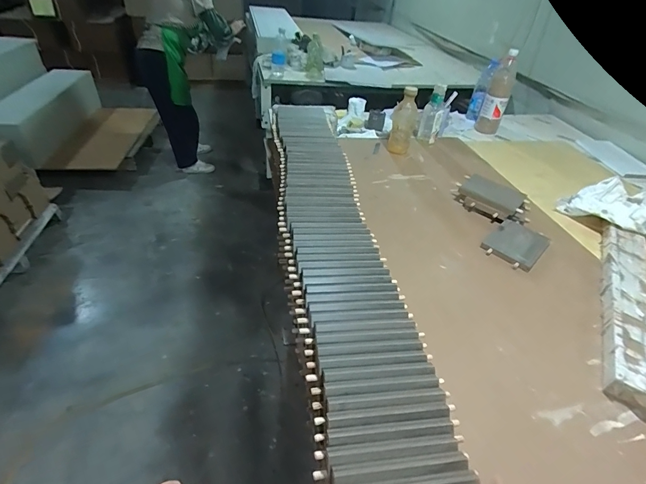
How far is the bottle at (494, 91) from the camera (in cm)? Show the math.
Opposite edges: (516, 49), (483, 134)
Actual size ≈ 36.1 cm
Size in the image = sqrt((516 - 483)^2 + (134 - 49)^2) = 91 px
Focal length ≈ 360 px
Depth = focal length * actual size / size in the image = 360 * 36.1 / 91 = 142.8 cm
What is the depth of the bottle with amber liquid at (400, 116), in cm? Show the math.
Opposite edges: (414, 86), (393, 153)
Actual size ≈ 22.8 cm
Size in the image = sqrt((414 - 393)^2 + (153 - 86)^2) = 70 px
Depth = focal length * actual size / size in the image = 360 * 22.8 / 70 = 117.3 cm
